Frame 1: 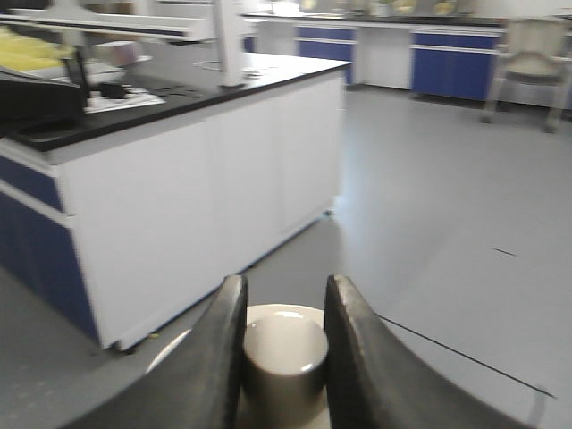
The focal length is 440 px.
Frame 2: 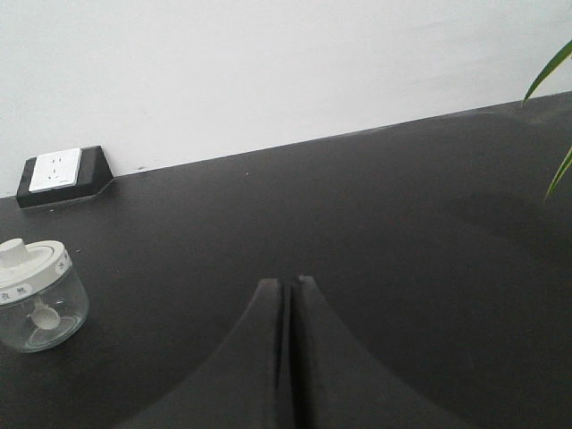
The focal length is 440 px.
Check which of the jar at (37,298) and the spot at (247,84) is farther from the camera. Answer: The spot at (247,84) is further away.
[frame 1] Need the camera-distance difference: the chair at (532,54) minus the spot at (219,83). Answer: The chair at (532,54) is 6.0 ft farther back.
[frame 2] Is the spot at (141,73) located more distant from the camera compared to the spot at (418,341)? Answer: yes
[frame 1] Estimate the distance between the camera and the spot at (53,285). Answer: The spot at (53,285) sits about 4.8 ft away.
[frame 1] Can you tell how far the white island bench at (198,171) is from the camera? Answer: Somewhere near 4.9 ft.
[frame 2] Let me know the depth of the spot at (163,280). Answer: Roughly 1.6 ft from the viewpoint.
